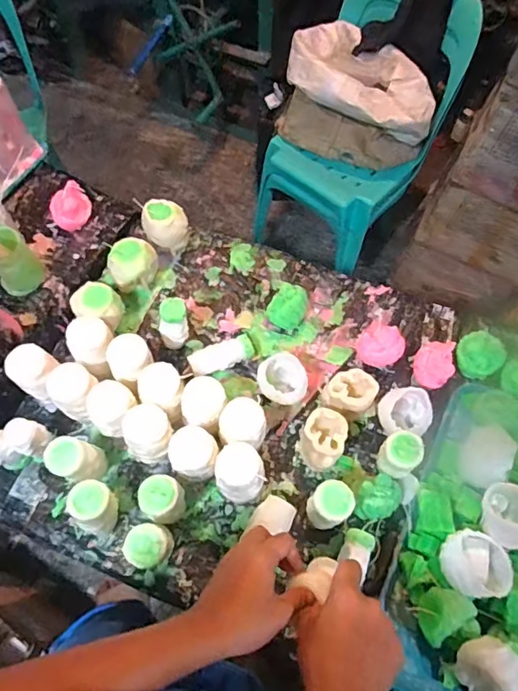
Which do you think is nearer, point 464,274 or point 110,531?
point 110,531

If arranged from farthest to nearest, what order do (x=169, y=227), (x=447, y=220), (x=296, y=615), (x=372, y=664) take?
1. (x=447, y=220)
2. (x=169, y=227)
3. (x=296, y=615)
4. (x=372, y=664)

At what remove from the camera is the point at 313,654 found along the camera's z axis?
45.6cm

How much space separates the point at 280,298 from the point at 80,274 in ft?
1.186

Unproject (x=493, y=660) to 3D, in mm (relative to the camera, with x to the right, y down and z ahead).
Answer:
(273, 367, 588)

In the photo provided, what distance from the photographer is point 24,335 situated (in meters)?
0.832

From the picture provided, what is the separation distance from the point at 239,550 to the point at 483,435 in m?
0.404

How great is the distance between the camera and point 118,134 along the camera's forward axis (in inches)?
73.64

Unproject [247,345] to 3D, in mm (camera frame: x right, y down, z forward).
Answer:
(-18, 1, 811)

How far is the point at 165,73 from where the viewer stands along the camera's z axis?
6.103 ft

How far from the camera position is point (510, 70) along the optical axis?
109.2cm

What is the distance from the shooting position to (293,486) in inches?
29.21

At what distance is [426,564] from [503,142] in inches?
36.73

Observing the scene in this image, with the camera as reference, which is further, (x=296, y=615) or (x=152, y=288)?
(x=152, y=288)

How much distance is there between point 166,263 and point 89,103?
57.11 inches

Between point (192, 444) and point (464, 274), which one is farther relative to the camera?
point (464, 274)

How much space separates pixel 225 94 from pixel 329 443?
150.0cm

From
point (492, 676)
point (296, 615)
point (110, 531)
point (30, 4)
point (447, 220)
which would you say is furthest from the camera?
point (30, 4)

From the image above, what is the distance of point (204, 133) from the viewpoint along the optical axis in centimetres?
186.7

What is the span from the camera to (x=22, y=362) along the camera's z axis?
2.301 feet

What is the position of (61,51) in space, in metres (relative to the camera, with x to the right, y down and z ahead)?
(-0.819, -1.222, 2.096)

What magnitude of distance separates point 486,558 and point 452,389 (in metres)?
0.254

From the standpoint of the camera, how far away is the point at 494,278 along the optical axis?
142.1 cm
